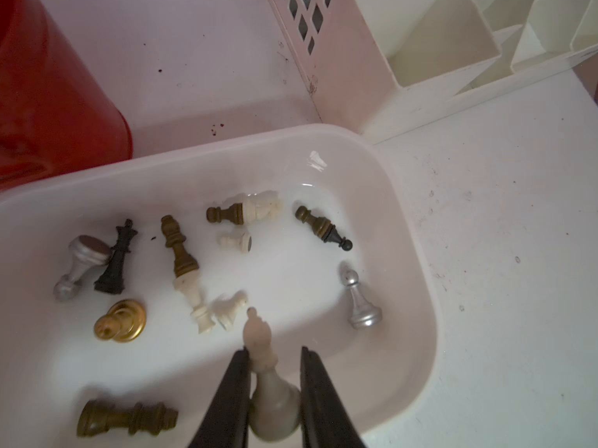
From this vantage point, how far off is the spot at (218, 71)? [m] 0.221m.
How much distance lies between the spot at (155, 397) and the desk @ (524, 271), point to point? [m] 0.329m.
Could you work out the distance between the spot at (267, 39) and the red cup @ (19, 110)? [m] 0.207m.
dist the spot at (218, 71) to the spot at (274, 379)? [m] 0.229m.
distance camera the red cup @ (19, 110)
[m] 0.092m.
